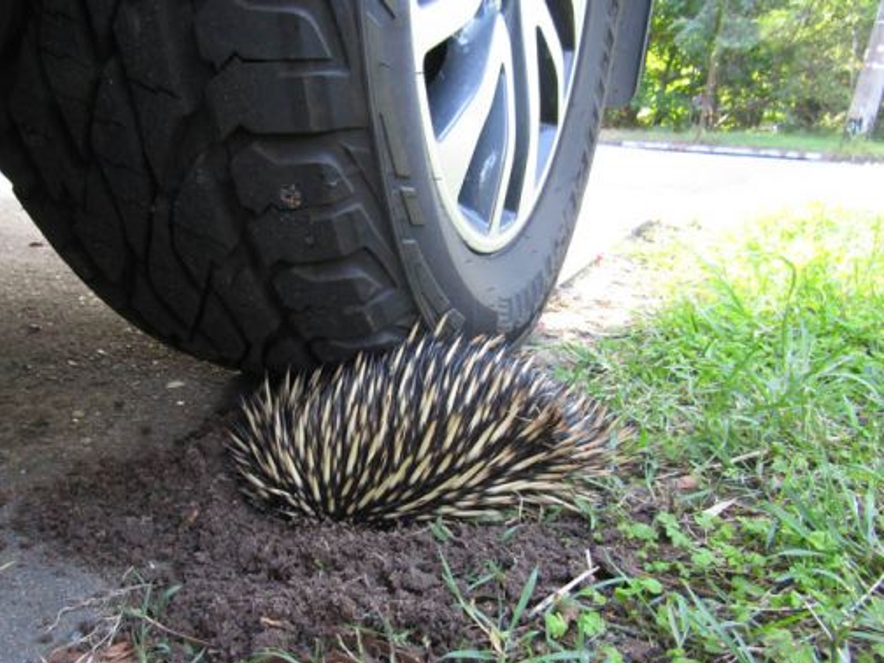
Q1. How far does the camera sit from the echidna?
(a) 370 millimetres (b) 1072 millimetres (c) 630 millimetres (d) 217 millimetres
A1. (b) 1072 millimetres

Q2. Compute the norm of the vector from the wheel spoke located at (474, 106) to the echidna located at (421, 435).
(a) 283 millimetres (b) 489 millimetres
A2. (a) 283 millimetres

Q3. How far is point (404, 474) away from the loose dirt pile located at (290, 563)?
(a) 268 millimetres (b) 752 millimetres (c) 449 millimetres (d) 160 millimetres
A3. (d) 160 millimetres

